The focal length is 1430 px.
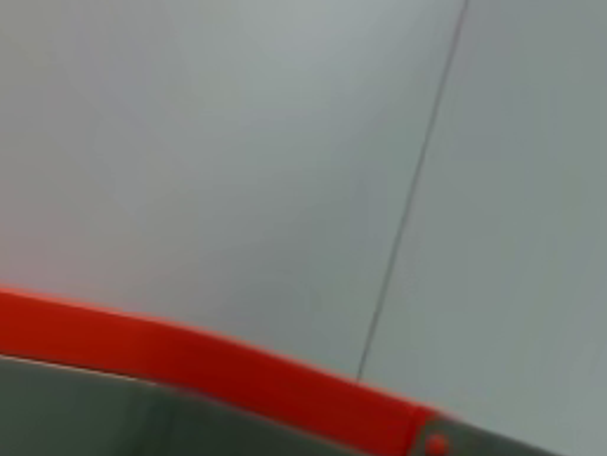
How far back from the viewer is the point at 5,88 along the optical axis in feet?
1.678

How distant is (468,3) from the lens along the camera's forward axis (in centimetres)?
69.4

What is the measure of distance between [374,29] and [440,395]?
0.209m

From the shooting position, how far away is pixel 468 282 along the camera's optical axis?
0.747 metres

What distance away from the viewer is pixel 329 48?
2.063ft

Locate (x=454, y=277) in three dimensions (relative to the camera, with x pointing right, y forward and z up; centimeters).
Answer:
(7.8, 73.7, -2.5)

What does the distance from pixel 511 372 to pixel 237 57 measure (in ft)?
0.962

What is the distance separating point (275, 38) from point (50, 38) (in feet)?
0.372

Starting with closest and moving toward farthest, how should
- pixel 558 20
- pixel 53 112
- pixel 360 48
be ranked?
pixel 53 112
pixel 360 48
pixel 558 20

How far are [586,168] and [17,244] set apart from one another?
38.3cm

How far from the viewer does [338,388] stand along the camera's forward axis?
0.527 m

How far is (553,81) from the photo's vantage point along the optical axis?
76.1 centimetres

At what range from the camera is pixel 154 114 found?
564 millimetres

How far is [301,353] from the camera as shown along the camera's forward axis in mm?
660

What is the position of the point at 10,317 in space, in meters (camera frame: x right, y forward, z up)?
(-0.103, 0.507, -0.032)

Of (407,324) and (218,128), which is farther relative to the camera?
(407,324)

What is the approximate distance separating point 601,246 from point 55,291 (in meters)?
0.397

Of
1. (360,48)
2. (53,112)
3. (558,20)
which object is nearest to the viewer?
(53,112)

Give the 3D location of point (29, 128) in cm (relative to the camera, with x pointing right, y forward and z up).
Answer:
(-9.8, 52.3, 3.5)

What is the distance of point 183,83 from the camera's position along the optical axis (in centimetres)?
57.1

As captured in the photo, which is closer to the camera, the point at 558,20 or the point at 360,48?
the point at 360,48

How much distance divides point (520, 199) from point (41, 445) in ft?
1.103
